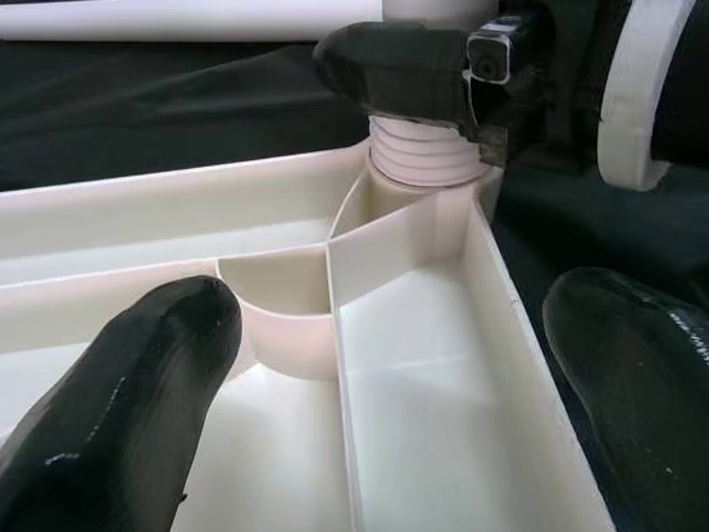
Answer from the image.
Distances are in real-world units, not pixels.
I'd like to know the distance between the point at 639,317 and the point at 599,317.
0.9 cm
Estimate, in the real 3D scene, the distance from the point at 253,398 to the point at 109,127.
A. 16.3 cm
B. 25.0 cm
B
Has the point at 101,415 got more than 2 cm of space between it and the camera?
A. No
B. Yes
B
Estimate the distance that separates the point at 189,81 and the point at 101,415.
A. 70.4 cm
B. 35.7 cm
B
how far away is the point at 639,317 from the camera in this shot
A. 12.9 cm
B. 22.3 cm
C. 7.5 cm
C
Estimate the distance from the camera to the point at 253,398.
A. 17.1 cm
B. 26.8 cm
C. 65.3 cm
D. 41.8 cm
A
Work out how far the point at 599,317 is from the camera's viewpoint.
A. 8.4 cm
B. 2.1 cm
C. 4.2 cm
A
The point at 323,42 nearer to the lens than the point at 109,127?
A. Yes
B. No
A
